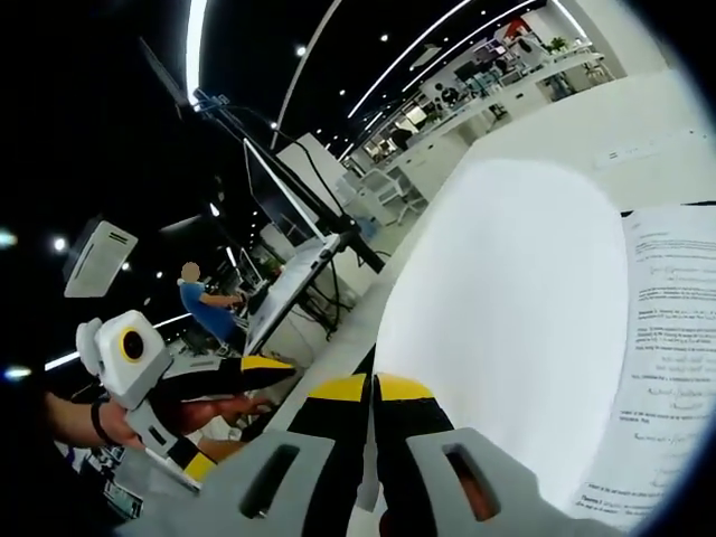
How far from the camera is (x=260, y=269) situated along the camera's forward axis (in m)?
1.242

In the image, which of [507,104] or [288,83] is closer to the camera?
[507,104]

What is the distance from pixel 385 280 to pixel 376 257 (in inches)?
5.46

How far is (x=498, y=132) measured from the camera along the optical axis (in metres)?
0.667

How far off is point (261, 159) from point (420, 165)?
8.012 ft

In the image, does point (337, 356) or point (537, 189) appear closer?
point (537, 189)

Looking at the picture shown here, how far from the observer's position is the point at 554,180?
256 millimetres

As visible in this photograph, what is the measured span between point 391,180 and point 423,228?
2657mm

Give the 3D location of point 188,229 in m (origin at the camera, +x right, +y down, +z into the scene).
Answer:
(-1.200, -0.296, 1.247)

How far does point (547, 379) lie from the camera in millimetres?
116

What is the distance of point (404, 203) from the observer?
3178mm

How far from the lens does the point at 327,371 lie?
362mm

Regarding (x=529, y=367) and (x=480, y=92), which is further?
(x=480, y=92)

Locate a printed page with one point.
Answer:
(671, 337)

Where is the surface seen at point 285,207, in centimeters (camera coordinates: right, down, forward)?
(-15.1, -12.4, 41.2)

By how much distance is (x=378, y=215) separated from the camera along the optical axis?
11.555ft

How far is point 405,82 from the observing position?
4252mm

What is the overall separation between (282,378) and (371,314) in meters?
0.232
